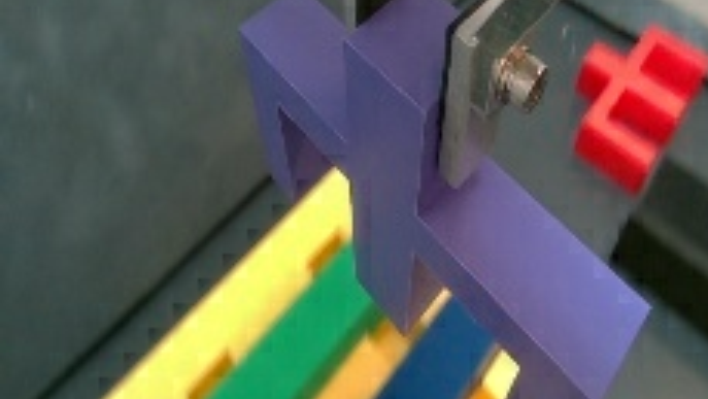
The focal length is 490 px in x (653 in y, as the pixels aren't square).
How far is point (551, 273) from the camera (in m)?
0.142
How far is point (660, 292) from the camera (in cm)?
39.8
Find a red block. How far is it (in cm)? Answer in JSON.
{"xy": [641, 97], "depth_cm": 47.4}
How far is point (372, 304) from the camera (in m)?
0.315
